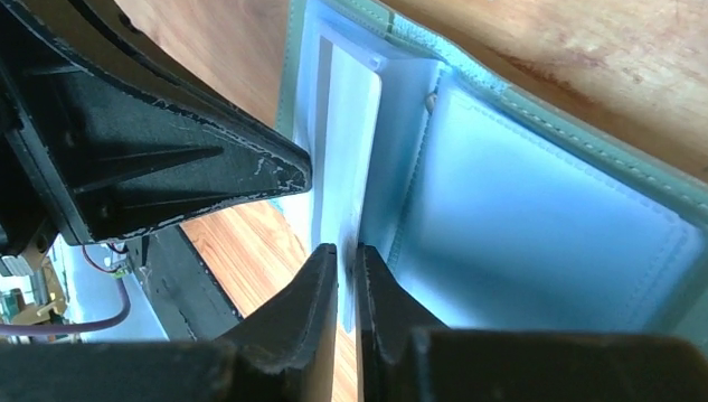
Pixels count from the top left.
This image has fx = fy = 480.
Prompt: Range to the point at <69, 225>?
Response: 15.8 centimetres

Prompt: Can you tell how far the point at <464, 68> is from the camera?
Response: 12.2 centimetres

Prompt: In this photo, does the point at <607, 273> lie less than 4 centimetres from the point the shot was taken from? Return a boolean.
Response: false

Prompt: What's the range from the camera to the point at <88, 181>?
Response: 15.3 centimetres

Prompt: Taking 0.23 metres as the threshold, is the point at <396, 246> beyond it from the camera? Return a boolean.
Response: false

